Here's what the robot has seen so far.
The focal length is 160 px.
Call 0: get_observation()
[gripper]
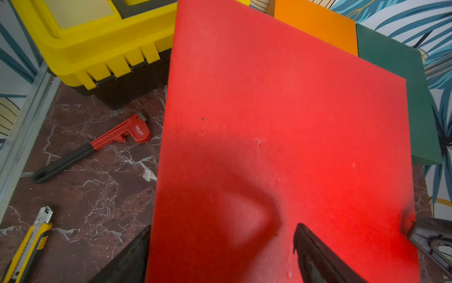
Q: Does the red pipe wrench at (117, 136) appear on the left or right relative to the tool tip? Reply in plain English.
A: Easy: left.
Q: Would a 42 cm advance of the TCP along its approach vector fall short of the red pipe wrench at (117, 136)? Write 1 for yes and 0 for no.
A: 0
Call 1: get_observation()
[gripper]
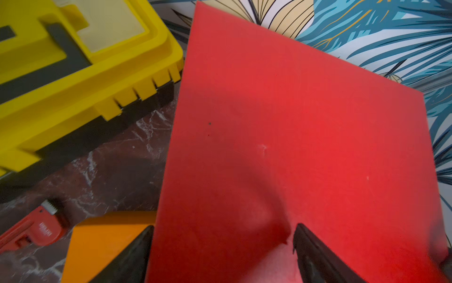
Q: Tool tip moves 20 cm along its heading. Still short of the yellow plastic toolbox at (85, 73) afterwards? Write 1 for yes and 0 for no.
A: 0
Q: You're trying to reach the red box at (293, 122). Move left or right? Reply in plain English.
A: Right, as far as I can tell.
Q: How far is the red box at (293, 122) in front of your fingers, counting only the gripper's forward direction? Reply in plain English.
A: 5.6 cm ahead.
